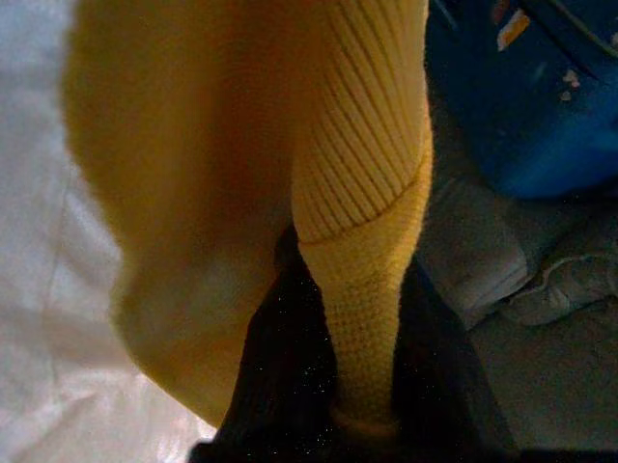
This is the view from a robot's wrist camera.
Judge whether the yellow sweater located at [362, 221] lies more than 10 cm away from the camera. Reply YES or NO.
NO
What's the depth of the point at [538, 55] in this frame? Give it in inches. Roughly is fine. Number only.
16
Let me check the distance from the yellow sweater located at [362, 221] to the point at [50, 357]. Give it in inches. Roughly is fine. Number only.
7
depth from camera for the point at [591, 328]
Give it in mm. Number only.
412
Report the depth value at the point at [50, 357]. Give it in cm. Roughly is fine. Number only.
17
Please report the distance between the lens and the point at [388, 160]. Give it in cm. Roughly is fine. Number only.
5
